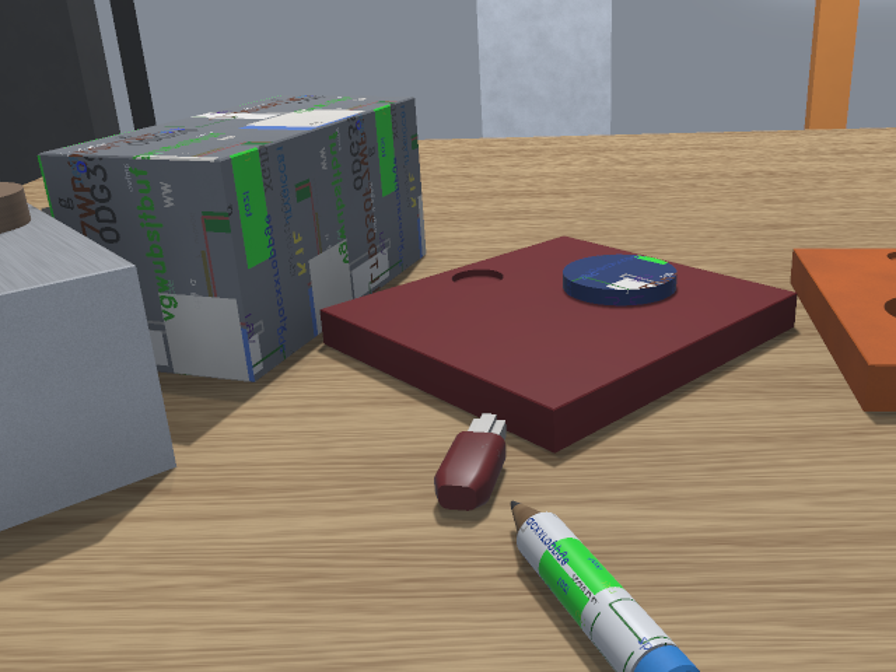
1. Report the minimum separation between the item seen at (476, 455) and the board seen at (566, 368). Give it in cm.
0.7
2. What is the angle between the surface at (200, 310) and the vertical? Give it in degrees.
0
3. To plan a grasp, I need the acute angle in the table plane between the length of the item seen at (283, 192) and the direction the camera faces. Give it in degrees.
23
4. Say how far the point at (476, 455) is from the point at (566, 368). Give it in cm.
6.5
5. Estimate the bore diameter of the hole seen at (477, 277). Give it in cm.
2.6
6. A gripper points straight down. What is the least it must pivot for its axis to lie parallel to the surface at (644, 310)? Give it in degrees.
88
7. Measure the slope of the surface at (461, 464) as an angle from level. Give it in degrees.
1
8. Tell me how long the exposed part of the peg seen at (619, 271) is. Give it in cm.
0.8
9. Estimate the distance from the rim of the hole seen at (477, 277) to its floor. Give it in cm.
0.4
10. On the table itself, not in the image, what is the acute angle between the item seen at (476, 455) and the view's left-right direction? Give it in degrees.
75
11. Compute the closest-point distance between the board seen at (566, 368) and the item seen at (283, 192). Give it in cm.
0.8
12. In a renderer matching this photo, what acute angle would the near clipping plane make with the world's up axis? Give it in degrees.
22
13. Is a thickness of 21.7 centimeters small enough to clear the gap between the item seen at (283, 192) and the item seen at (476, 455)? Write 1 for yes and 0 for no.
0
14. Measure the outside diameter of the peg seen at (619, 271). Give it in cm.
5.5
